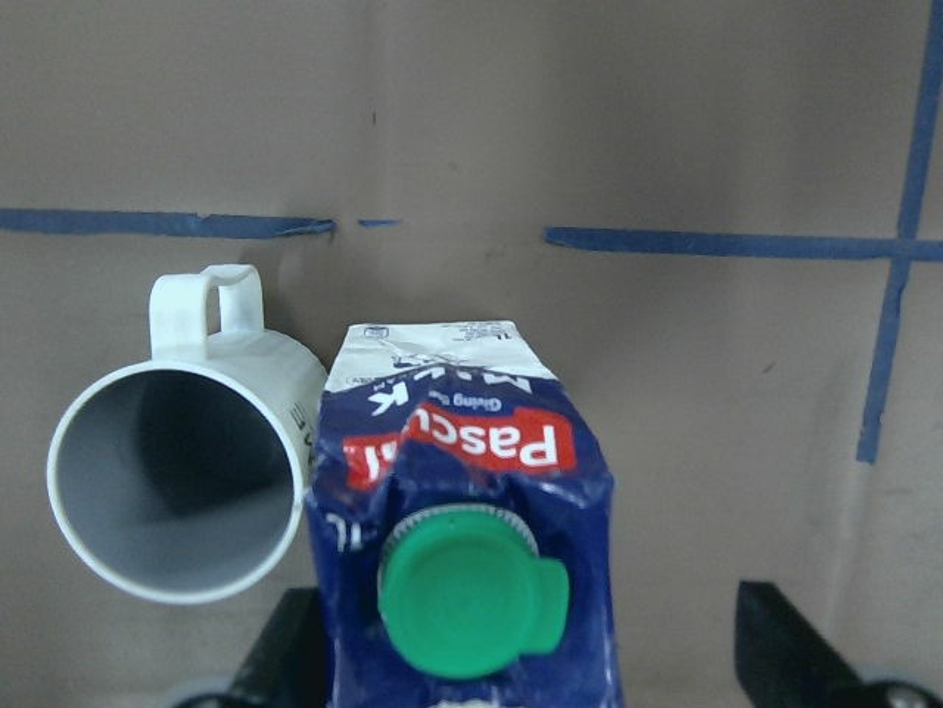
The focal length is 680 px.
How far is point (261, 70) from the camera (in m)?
0.28
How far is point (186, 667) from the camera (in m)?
0.34
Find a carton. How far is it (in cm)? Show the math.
Location: (457, 486)
Edges: (310, 524), (611, 510)
Apparent size = sqrt((611 - 310)^2 + (524 - 510)^2) = 301 px
Real size: about 5.8 cm
Distance = focal length * real size / apparent size = 680 * 5.8 / 301 = 13.1 cm
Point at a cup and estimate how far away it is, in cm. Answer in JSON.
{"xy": [177, 493], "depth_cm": 27.9}
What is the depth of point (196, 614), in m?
0.34
